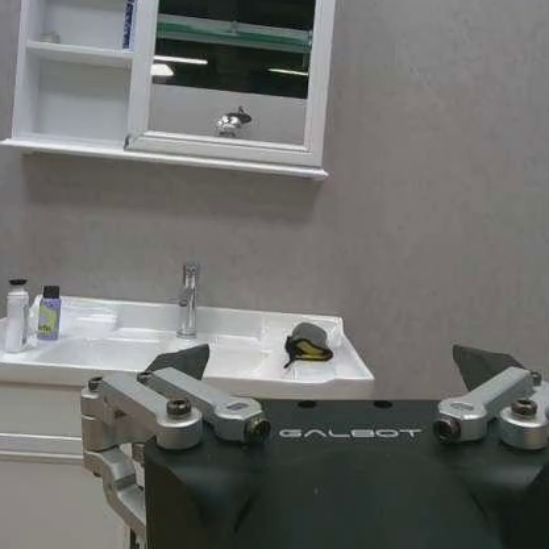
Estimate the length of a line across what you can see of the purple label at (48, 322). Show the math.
Actual span ~ 9.3 cm
Opposite edges: (47, 340), (50, 299)
Span in pixels = sqrt((50 - 47)**2 + (340 - 299)**2) = 41 px
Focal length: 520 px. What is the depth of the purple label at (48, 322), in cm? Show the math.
Depth = focal length * actual span / span in pixels = 520 * 9.3 / 41 = 118.0 cm
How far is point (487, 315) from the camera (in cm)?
144.6
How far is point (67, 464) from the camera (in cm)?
92.2
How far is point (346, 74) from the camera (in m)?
1.39
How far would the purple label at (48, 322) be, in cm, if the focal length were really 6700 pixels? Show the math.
Depth = focal length * actual span / span in pixels = 6700 * 9.3 / 41 = 1519.8 cm
